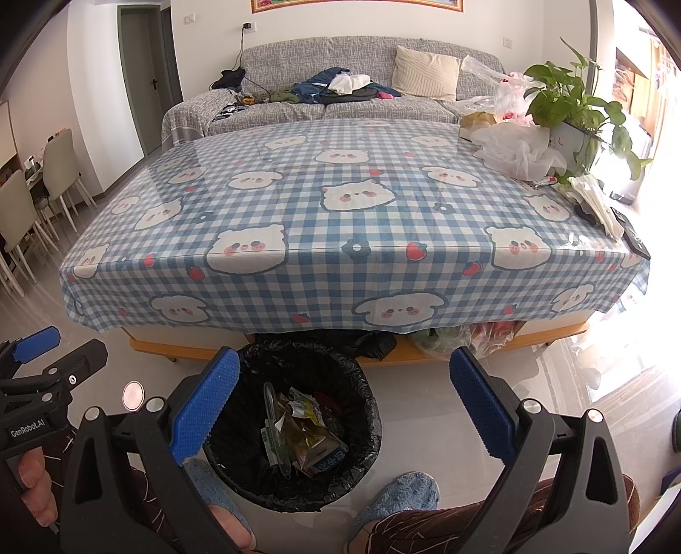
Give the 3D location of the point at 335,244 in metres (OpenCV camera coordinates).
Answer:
(-0.013, -0.036, 0.285)

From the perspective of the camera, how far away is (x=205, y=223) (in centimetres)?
32.8

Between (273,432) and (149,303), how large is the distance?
0.335 metres

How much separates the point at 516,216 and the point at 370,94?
1.239 m

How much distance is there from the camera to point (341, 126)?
619 millimetres

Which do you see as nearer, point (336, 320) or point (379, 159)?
point (336, 320)

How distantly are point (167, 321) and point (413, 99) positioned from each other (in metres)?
1.575

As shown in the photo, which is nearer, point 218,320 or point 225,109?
point 218,320

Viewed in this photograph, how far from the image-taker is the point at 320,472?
0.425m

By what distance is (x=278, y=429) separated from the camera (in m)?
0.446

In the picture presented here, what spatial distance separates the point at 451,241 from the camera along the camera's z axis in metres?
0.284

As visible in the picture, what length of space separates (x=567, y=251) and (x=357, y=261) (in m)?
0.307

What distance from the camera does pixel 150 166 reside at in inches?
22.81

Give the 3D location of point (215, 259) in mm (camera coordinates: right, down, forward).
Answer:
(-155, -21, 282)

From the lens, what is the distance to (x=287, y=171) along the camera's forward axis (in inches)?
16.73

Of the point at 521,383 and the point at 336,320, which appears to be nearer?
the point at 336,320

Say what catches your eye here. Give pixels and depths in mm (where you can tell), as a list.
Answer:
- black-lined trash bin [362, 465]: 289 mm
- sofa [347, 111]: 1067 mm
- table [341, 221]: 314 mm
- potted plant [570, 102]

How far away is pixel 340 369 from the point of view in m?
0.402
